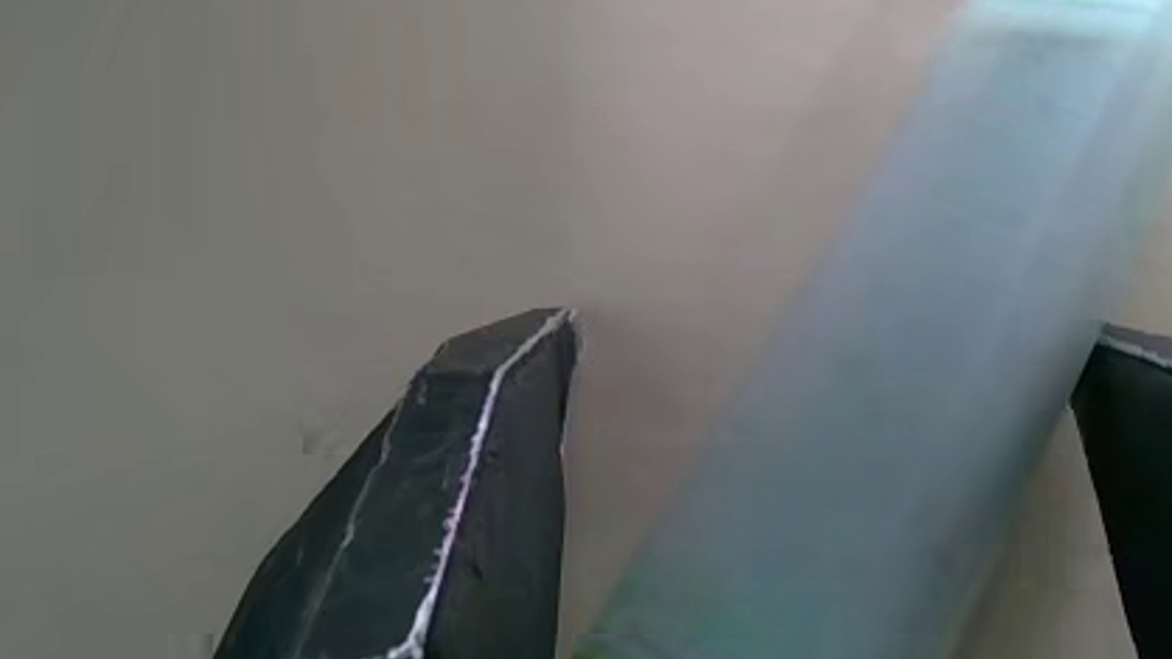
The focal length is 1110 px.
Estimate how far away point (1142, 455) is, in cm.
8.4
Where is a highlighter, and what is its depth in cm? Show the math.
Pixel: (951, 455)
Edge pixels: (770, 346), (1033, 465)
Size in the image = sqrt((1033 - 770)^2 + (465 - 346)^2) = 289 px
Real size: about 2.4 cm
Distance = focal length * real size / size in the image = 1110 * 2.4 / 289 = 9.2 cm
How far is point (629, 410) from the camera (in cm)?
10.5
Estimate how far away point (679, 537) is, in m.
0.091
